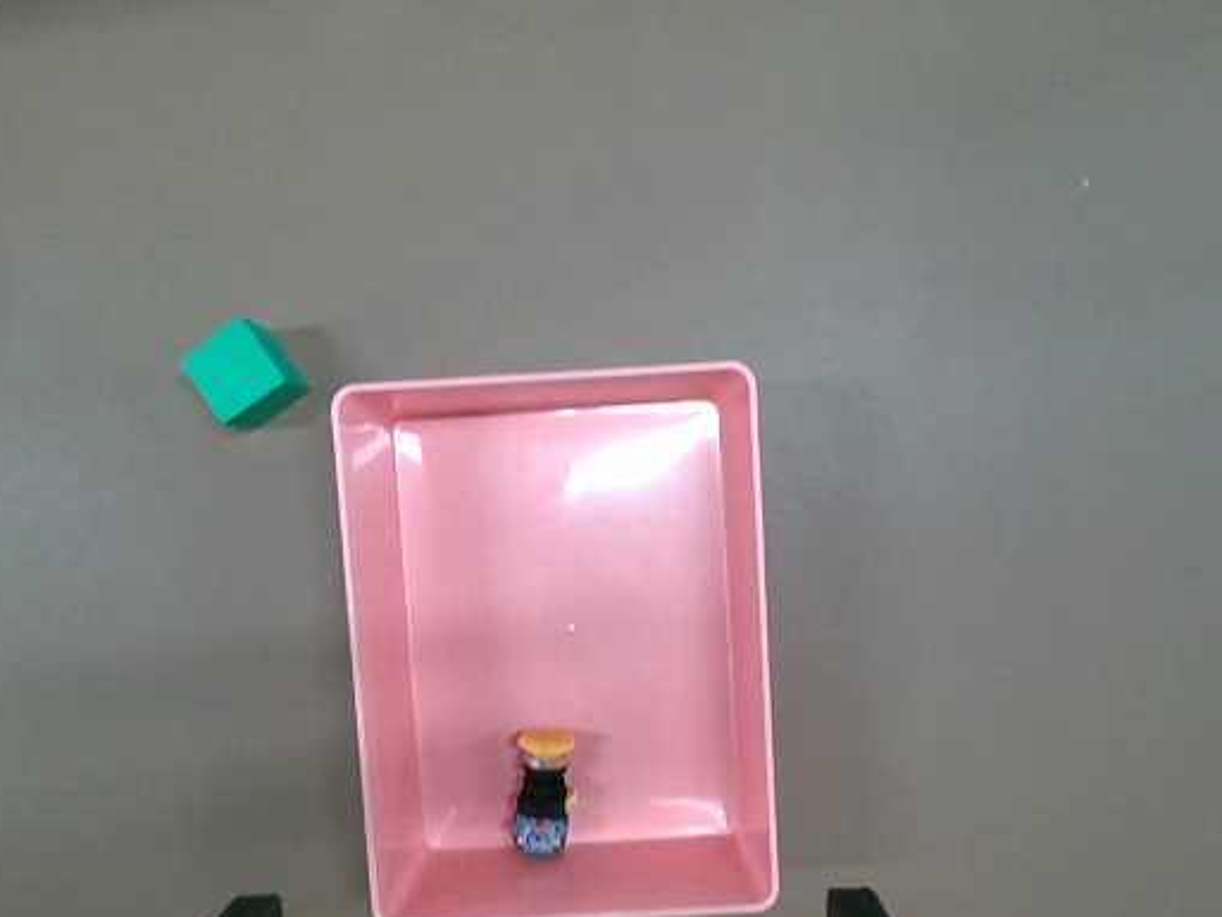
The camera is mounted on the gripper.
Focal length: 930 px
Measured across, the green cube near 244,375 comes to 57 mm.
